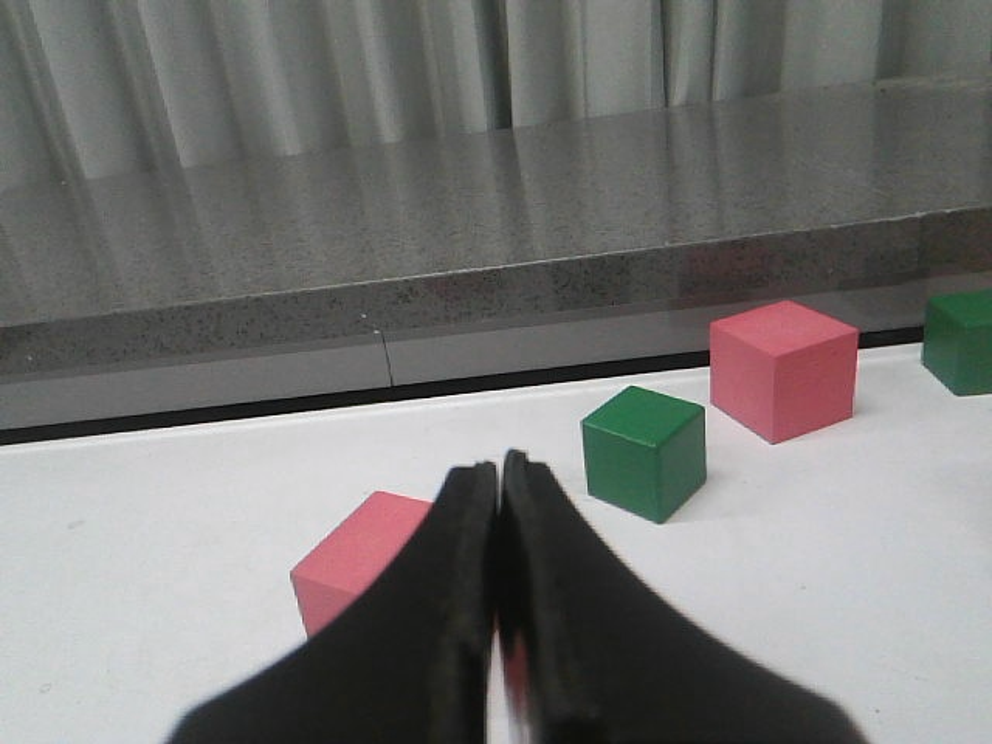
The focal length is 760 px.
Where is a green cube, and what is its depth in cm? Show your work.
Location: (642, 437)
Edges: (642, 389), (645, 516)
Size in pixels = √((645 − 642)² + (516 − 389)²) = 127 px
Physical size ≈ 6.9 cm
Distance from the camera = focal length × physical size / size in pixels = 760 × 6.9 / 127 = 41.3 cm
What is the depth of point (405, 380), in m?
0.56
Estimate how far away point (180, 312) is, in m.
0.53
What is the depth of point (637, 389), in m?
0.43
